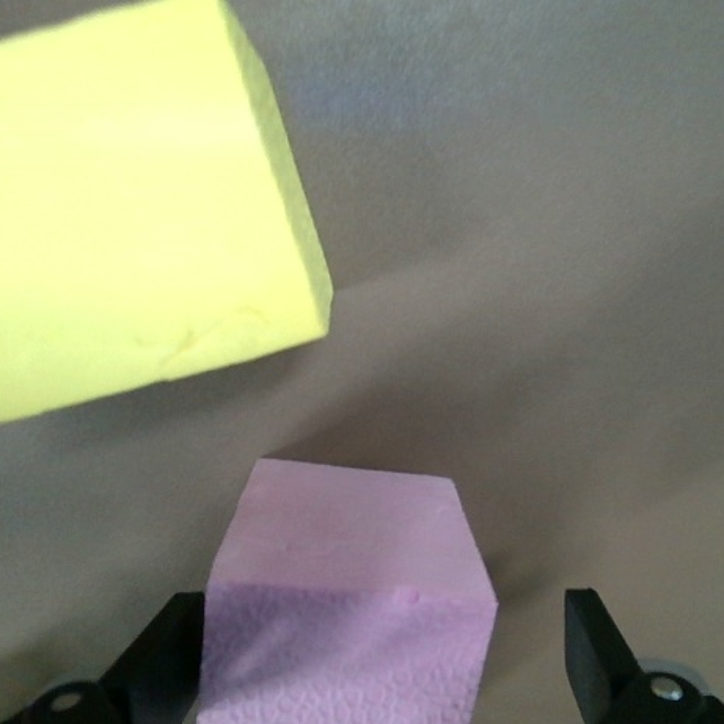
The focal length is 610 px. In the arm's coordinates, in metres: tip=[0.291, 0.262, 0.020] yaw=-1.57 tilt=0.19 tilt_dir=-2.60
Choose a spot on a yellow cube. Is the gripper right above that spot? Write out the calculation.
Yellow cube: at (118, 204)
Where the gripper would land: (387, 600)
Error right in the image: about -0.044 m
Error up in the image: about 0.103 m
Image right, in the arm's axes = (cos(yaw), sin(yaw)) = (cos(-1.57), sin(-1.57)) = (0.001, -1.000)
Image up, in the arm's axes = (-sin(yaw), cos(yaw)) = (1.000, 0.001)
Move = error right * image right + error up * image up = -0.044 * (0.001, -1.000) + 0.103 * (1.000, 0.001) = (0.103, 0.044) m
Target = tip + move = (0.291, 0.262) + (0.103, 0.044) = (0.394, 0.306) m
Distance to move = sqrt(0.103^2 + 0.044^2) = 0.112 m
Lined up (within 0.02 m)? 0.112 >= 0.02, so no
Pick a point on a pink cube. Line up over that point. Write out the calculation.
Pink cube: at (346, 628)
Where the gripper would land: (387, 600)
Error right in the image: about -0.010 m
Error up in the image: about 0.017 m, after correcting for the viewing angle (in raw pixels, the point is below the landing spot)
Image right, in the arm's axes = (cos(yaw), sin(yaw)) = (cos(-1.57), sin(-1.57)) = (0.001, -1.000)
Image up, in the arm's axes = (-sin(yaw), cos(yaw)) = (1.000, 0.001)
Move = error right * image right + error up * image up = -0.010 * (0.001, -1.000) + 0.017 * (1.000, 0.001) = (0.017, 0.010) m
Target = tip + move = (0.291, 0.262) + (0.017, 0.010) = (0.308, 0.272) m
Distance to move = sqrt(0.017^2 + 0.010^2) = 0.01972 m
Lined up before the move (within 0.02 m)? 0.01972 < 0.02, so yes
